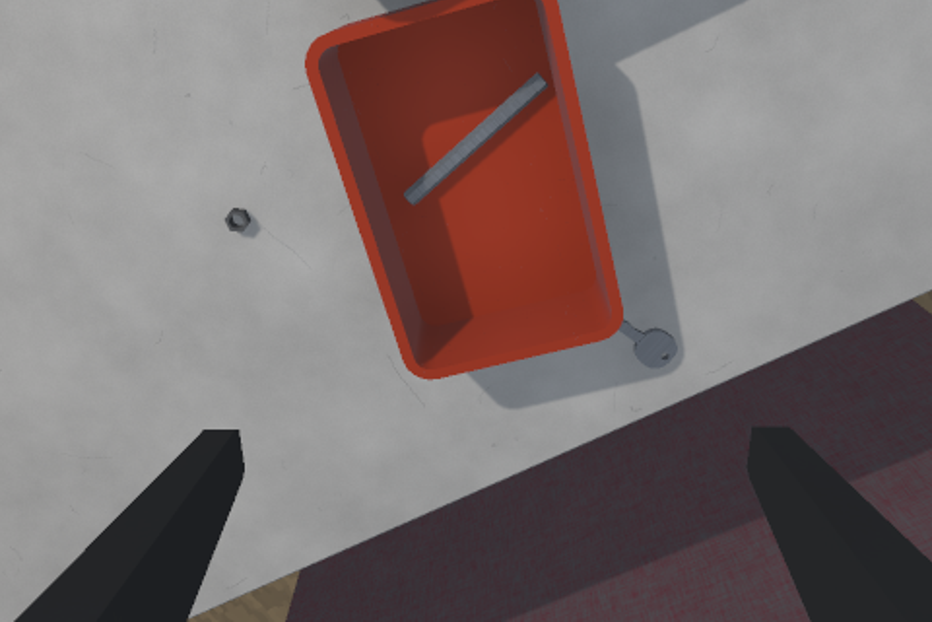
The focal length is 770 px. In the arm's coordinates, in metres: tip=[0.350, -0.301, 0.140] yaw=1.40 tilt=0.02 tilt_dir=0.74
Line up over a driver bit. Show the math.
Driver bit: pixel (476, 138)
Spot straight below the gripper: (480, 143)
Gap right in the image ≈ -0.001 m
Gap up in the image ≈ 0.002 m
Image right, in the arm's axes = (cos(yaw), sin(yaw)) = (cos(1.40), sin(1.40)) = (0.170, 0.985)
Image up, in the arm's axes = (-sin(yaw), cos(yaw)) = (-0.985, 0.170)
Move = gap right × image right + gap up × image up = -0.001 × (0.170, 0.985) + 0.002 × (-0.985, 0.170) = (-0.002, -0.001) m
Target = tip + move = (0.350, -0.301) + (-0.002, -0.001) = (0.348, -0.302) m
Length of the move = √((-0.002)² + (-0.001)²) = 0.002 m
Lined up already (within 0.02 m)? 0.002 < 0.02, so yes
